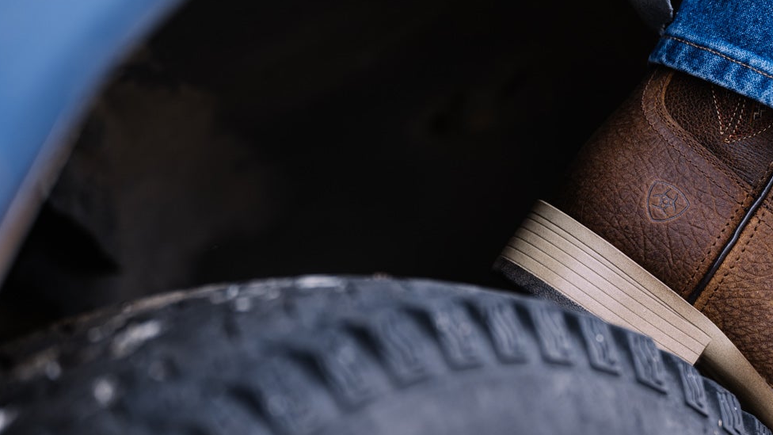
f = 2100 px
Q: In the actual world, the boot sole near [710, 350] is how far from the surface at [688, 67]? Round it.
A: 13 cm.
Q: From the surface at [565, 398], how far is the boot heel near [601, 280]? Round it.
A: 15 cm.
Q: Check whether the distance from the camera to the boot sole is below 60 cm. Yes or no?
A: No.
Q: Can you tell me which is farther away, the boot heel or the surface at [359, 148]?
A: The surface at [359, 148].
Q: How far are the surface at [359, 148] and the surface at [485, 320] from each other? Round it.
A: 33 cm.
Q: Is the surface at [565, 398] more distant from the camera than 100 cm? Yes or no?
A: No.
Q: Say the depth of the surface at [485, 320]. Round it.
A: 79 cm.
Q: Say the depth of the surface at [688, 67]. Round it.
A: 92 cm.
